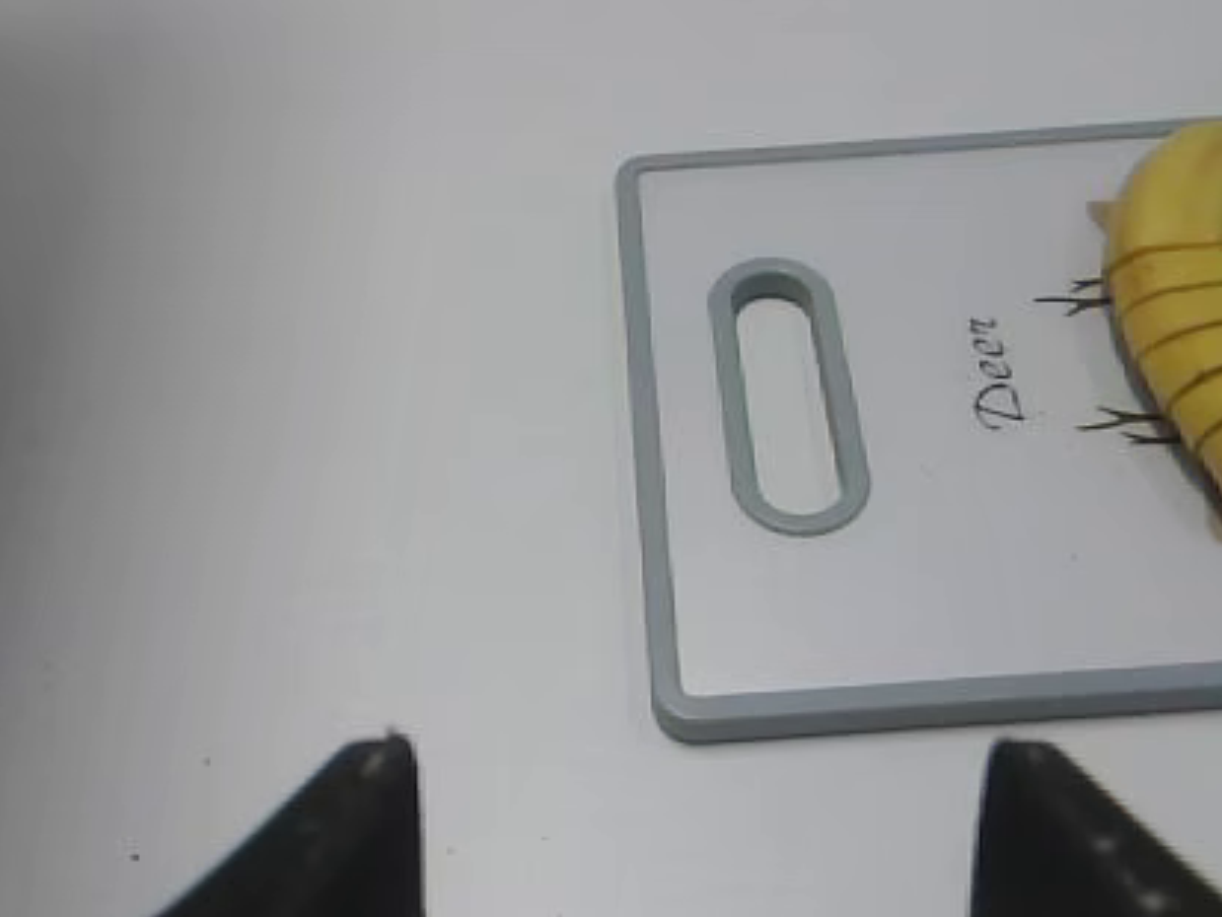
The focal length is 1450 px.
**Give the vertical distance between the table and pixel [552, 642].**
0.0 centimetres

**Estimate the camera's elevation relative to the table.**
33.7 centimetres

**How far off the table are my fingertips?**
22.3 centimetres

